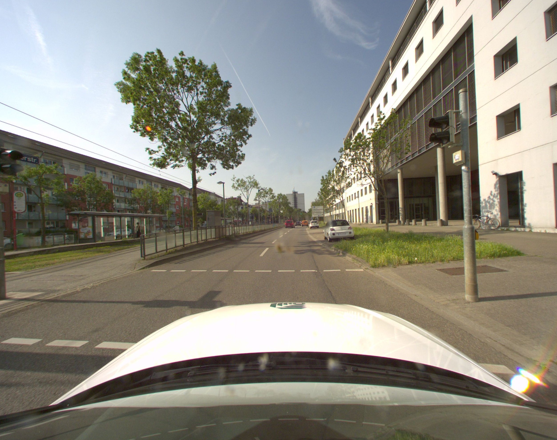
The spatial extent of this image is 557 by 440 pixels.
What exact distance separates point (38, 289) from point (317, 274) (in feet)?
23.6

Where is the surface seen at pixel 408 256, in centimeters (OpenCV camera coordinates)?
(415, 115, 669)

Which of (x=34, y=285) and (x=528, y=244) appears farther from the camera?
(x=528, y=244)

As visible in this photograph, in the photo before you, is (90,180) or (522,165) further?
(90,180)

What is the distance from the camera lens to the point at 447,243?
25.3 ft

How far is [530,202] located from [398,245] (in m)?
8.74

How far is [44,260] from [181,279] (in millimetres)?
9183

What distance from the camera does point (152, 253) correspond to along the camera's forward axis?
912 centimetres

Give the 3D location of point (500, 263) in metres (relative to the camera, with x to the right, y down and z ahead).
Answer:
(5.83, 1.13, 5.44)

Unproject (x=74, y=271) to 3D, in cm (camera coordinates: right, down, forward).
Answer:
(-693, 174, 753)

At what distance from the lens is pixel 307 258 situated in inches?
342

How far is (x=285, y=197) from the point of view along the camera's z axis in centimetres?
6357

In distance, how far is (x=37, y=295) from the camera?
511 centimetres

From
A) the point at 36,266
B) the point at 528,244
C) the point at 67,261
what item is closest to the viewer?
the point at 528,244

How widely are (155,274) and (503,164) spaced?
59.1 feet

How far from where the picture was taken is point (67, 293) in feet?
17.1

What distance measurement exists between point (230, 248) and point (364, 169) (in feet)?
29.8

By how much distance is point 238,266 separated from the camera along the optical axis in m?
7.63

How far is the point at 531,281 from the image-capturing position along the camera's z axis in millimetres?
4141

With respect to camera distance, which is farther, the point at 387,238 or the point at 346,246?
the point at 387,238

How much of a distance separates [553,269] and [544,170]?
8967 mm

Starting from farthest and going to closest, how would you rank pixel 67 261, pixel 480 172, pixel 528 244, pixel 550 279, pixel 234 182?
pixel 234 182 → pixel 480 172 → pixel 67 261 → pixel 528 244 → pixel 550 279

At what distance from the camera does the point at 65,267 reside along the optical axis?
8.19 m
